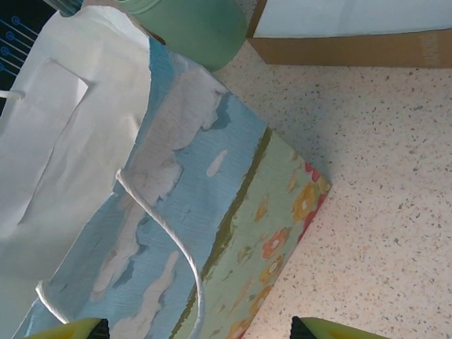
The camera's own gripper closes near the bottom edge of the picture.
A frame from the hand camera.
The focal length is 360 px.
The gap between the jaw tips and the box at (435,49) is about 0.346 m.
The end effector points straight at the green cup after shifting 0.007 m left and 0.086 m up.
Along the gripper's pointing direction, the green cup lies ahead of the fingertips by 0.408 m.
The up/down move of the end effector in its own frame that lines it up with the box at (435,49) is 0.055 m up.
